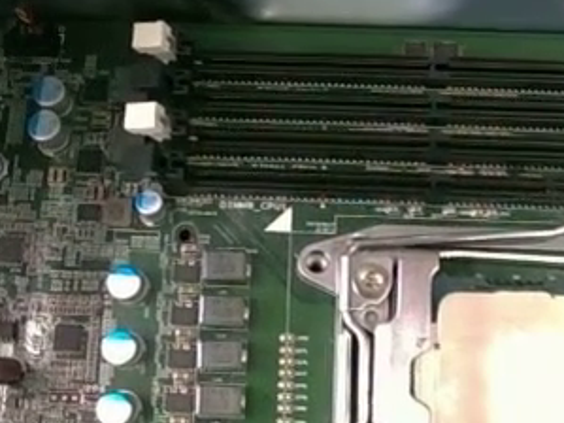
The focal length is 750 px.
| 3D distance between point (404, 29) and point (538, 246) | 0.07 m |
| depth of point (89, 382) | 0.17 m |
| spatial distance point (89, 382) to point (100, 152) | 0.06 m |
